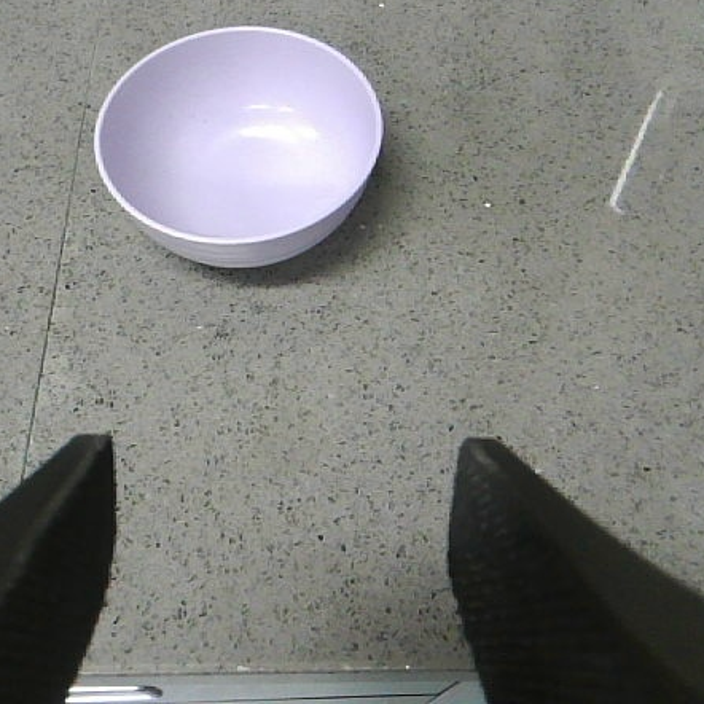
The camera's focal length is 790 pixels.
Side offset from my fingertips to the bowl? No need to be exact.
Left 24 millimetres
With 200 millimetres more along my pointing direction, would I still be short of the bowl? Return a boolean.
True
